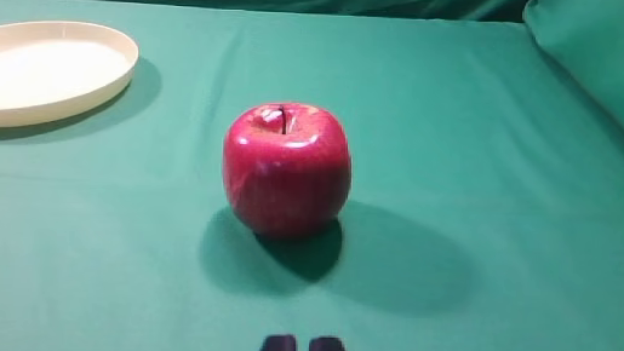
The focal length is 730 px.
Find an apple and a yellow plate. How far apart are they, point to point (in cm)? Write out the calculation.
Apple: at (286, 167), depth ≈ 33.2 cm
Yellow plate: at (33, 116), depth ≈ 46.4 cm
Offset in the image plane ≈ 16.5 cm
Depth offset = 46.4 - 33.2 = 13.2 cm
Total distance = √(offset in the image plane² + depth offset²) = √(16.5² + 13.2²) = 21.1 cm
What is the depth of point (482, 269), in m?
0.355
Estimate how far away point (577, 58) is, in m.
0.543
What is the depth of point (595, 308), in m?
0.334
